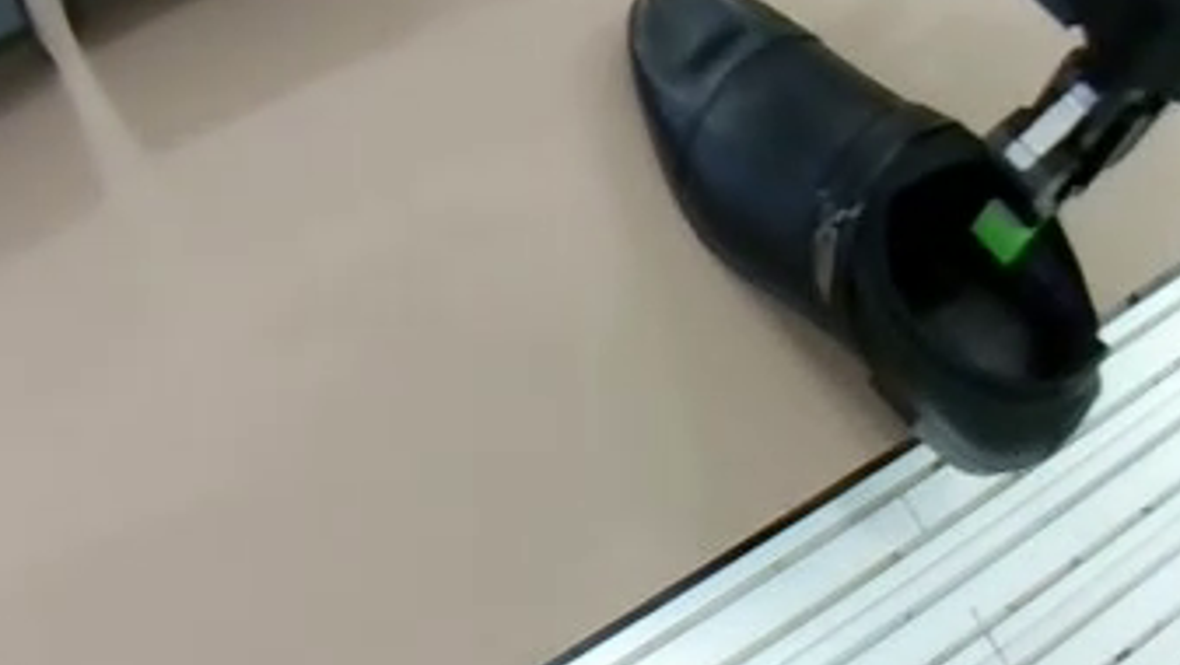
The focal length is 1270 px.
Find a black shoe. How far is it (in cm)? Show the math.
Location: (838, 190)
Endpoints: (781, 297), (941, 116)
Span in pixels = √((941 − 781)² + (297 − 116)²) = 242 px
Real span ≈ 9.9 cm
Distance from the camera = focal length × real span ÷ span in pixels = 1270 × 9.9 ÷ 242 = 52.0 cm
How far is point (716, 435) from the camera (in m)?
0.54
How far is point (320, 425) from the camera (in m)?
0.52
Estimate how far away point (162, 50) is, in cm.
54.7
